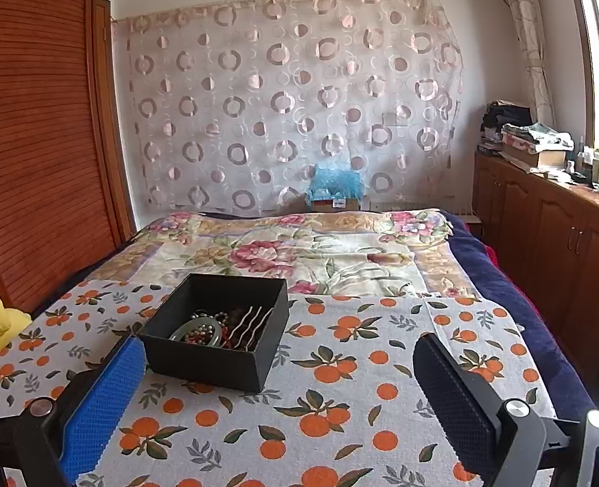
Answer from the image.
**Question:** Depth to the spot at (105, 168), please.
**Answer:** It's 1.26 metres away.

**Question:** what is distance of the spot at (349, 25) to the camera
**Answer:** That's 1.74 metres.

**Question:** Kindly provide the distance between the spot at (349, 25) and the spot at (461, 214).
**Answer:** About 1.45 metres.

